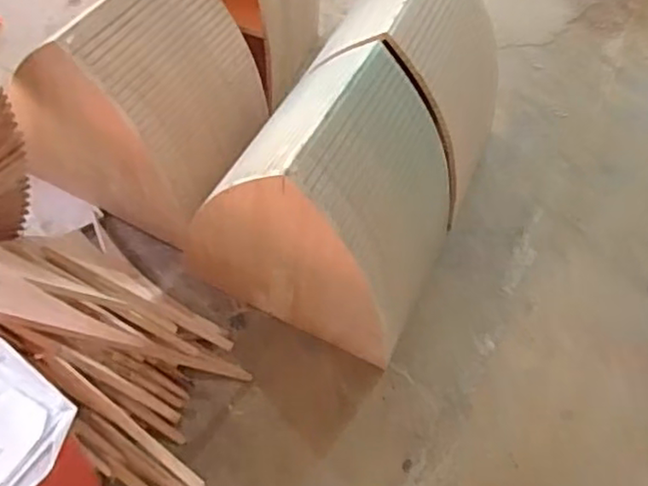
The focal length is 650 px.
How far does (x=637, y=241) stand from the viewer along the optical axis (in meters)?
1.884

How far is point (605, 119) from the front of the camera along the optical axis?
2.094m

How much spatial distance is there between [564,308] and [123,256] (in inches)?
45.67

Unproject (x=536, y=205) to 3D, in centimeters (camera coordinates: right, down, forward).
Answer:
(65.5, -11.6, 197.4)

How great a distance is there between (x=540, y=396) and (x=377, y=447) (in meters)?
0.424

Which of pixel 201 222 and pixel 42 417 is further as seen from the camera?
pixel 201 222

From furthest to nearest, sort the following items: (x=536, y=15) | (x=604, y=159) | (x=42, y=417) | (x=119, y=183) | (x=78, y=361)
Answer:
(x=536, y=15) > (x=604, y=159) > (x=119, y=183) > (x=78, y=361) > (x=42, y=417)

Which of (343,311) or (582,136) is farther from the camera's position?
(582,136)

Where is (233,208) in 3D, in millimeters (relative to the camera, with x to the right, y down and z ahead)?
(-194, -76, 1385)

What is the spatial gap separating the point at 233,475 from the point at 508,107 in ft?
4.601

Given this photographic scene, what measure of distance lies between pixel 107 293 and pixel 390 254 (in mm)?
654

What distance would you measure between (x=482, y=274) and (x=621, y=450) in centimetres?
53.2

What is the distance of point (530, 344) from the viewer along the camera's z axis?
1652 mm

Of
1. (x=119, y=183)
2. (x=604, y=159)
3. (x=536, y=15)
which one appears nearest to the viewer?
(x=119, y=183)

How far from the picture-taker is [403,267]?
60.00 inches

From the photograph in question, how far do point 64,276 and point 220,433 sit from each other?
50.0 centimetres

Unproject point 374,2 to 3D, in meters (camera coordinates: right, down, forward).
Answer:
(0.131, -0.618, 1.626)

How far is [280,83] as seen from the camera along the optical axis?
200.5cm

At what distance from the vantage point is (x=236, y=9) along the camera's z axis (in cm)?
183.2

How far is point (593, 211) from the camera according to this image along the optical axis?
76.68 inches

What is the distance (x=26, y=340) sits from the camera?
1244 millimetres

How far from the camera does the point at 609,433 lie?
1564mm

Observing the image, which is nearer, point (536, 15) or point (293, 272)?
point (293, 272)
